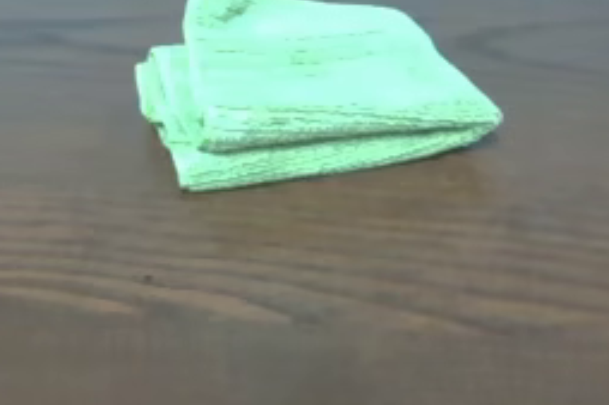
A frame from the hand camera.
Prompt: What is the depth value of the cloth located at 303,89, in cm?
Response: 37.3 cm

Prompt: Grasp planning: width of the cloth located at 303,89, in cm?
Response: 15.3 cm

